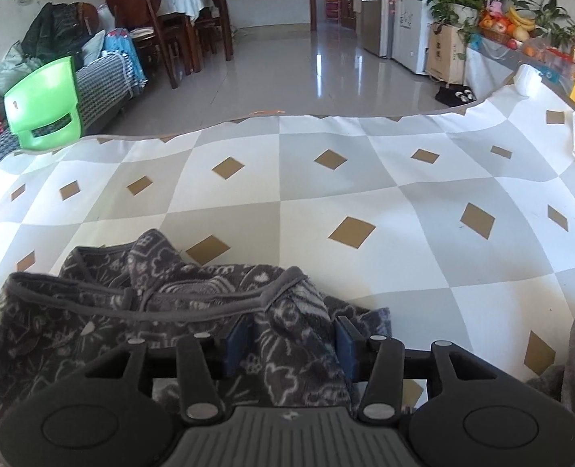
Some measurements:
the surface at 77,195 vs the surface at 454,179, which is further away
surface at 77,195
At which pixel can you see the fuzzy grey patterned garment, and how far away, in cm?
97,315, 22cm
